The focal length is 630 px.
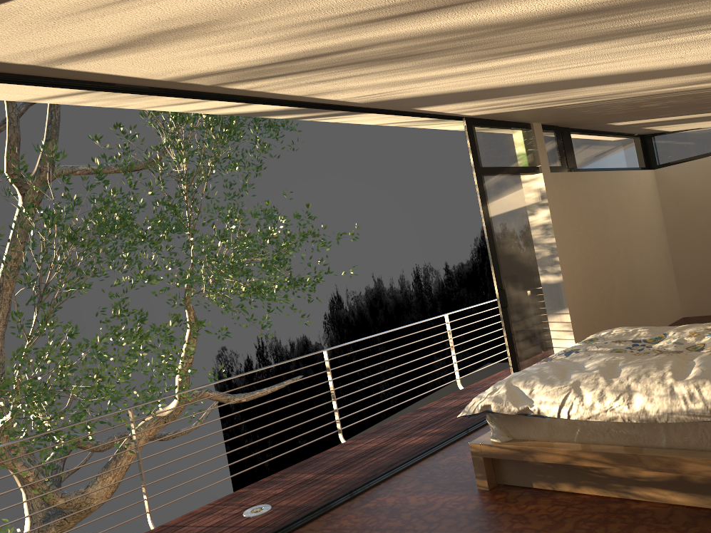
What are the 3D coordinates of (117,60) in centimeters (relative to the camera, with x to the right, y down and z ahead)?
(-101, -88, 274)

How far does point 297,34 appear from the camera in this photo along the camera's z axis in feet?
8.10

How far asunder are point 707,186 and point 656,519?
6.09m

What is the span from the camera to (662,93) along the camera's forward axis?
4.56 m

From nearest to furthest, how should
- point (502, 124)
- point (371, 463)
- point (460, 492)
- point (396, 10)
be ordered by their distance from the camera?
point (396, 10) < point (460, 492) < point (371, 463) < point (502, 124)

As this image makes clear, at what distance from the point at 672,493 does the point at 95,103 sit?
375 centimetres

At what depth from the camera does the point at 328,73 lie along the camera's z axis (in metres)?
3.21

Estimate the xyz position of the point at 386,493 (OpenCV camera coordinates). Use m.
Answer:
(0.19, 1.37, 3.84)

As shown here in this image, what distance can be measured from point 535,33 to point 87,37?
178 cm

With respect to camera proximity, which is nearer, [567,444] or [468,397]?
[567,444]

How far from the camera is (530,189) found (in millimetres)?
5848

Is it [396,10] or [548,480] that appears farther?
[548,480]

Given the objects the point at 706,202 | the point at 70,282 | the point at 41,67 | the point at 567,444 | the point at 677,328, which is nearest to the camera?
the point at 41,67

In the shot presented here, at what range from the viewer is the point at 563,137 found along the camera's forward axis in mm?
6506

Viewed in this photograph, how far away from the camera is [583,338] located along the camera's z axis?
20.0ft

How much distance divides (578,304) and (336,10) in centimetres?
471

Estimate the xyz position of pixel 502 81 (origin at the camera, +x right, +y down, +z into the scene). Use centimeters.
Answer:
(88, -111, 371)

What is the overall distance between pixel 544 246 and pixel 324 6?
4.25 m

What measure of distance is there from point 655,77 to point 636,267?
3837 millimetres

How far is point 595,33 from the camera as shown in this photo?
2683mm

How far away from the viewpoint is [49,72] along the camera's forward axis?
9.50ft

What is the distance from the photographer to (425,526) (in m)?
3.24
